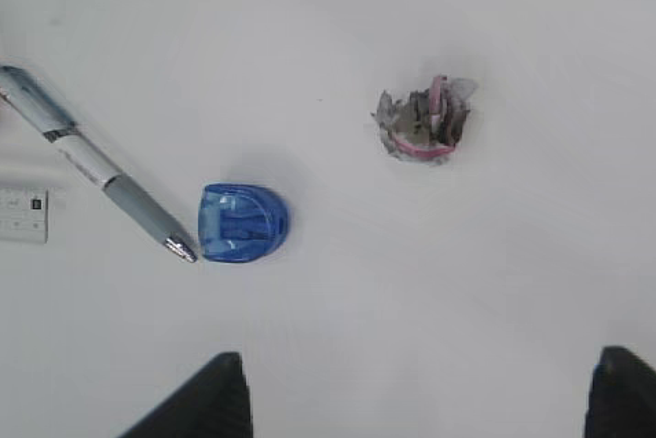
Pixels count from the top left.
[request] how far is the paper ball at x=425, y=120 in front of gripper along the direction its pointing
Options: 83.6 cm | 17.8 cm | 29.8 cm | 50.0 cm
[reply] 17.8 cm
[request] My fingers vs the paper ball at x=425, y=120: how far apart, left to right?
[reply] Right: 0.8 cm.
